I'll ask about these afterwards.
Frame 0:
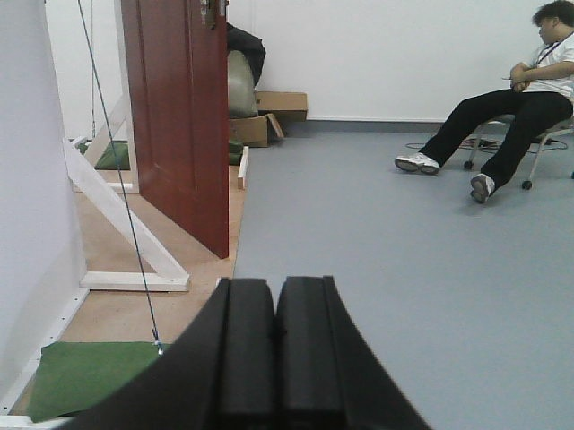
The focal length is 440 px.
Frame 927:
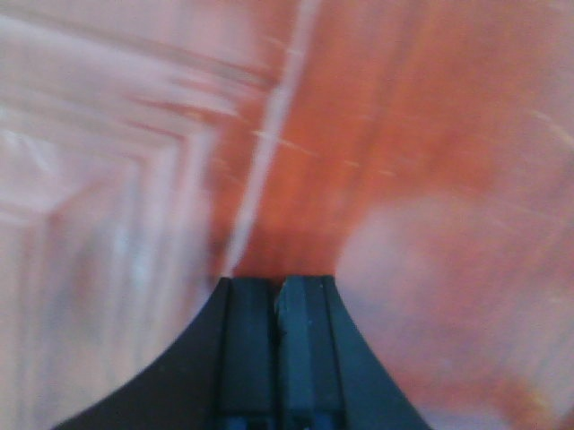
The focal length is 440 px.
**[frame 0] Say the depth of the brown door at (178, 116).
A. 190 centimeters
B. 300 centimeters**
A. 190 centimeters

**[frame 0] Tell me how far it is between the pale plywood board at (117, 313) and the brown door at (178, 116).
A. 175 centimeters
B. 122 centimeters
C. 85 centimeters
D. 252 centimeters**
C. 85 centimeters

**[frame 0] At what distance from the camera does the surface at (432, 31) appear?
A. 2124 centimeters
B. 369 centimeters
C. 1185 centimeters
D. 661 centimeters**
B. 369 centimeters

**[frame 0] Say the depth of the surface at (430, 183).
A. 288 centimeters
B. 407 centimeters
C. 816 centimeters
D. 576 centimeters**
A. 288 centimeters

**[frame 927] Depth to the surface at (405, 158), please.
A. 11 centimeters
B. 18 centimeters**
A. 11 centimeters

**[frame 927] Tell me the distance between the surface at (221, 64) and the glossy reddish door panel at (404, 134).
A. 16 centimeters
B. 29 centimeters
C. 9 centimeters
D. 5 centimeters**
D. 5 centimeters

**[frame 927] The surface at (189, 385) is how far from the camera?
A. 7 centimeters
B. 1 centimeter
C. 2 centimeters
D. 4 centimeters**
A. 7 centimeters

